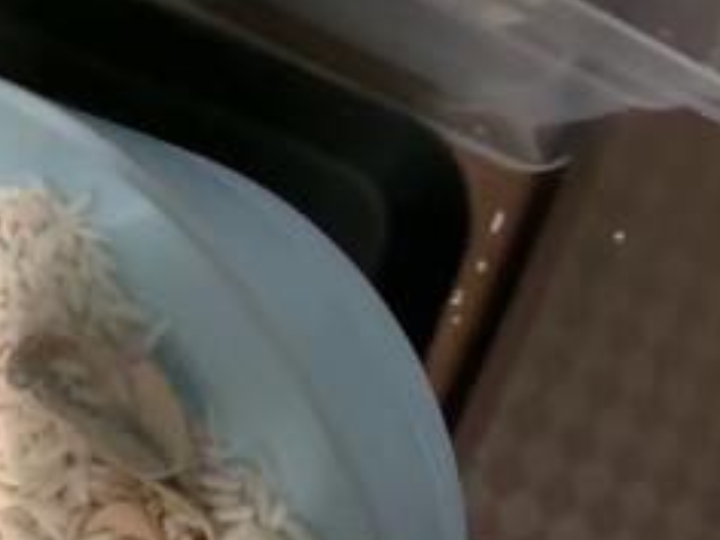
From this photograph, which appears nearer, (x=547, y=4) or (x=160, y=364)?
(x=160, y=364)

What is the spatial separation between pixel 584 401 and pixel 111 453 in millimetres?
178

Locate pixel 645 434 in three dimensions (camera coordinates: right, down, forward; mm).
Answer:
(87, 50, 297)

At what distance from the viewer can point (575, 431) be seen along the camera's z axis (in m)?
0.291

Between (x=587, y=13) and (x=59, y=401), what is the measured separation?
11.5cm

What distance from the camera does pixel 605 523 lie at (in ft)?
0.964

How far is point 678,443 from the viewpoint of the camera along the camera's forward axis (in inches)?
11.81

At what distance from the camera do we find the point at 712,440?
30.3 centimetres

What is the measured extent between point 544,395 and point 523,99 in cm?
8.9

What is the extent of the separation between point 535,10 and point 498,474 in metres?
0.145

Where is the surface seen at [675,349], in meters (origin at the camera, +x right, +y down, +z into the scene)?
(0.097, 0.024, 0.300)

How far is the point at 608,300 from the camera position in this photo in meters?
0.294

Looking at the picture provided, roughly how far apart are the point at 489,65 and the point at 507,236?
0.210ft

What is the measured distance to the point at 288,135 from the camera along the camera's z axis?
0.267m

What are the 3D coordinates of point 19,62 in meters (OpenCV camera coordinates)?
(-0.085, -0.052, 0.252)

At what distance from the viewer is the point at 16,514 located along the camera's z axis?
146 millimetres

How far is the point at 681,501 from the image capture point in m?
0.300

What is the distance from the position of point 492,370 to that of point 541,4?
0.128 m

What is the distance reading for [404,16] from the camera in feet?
0.755
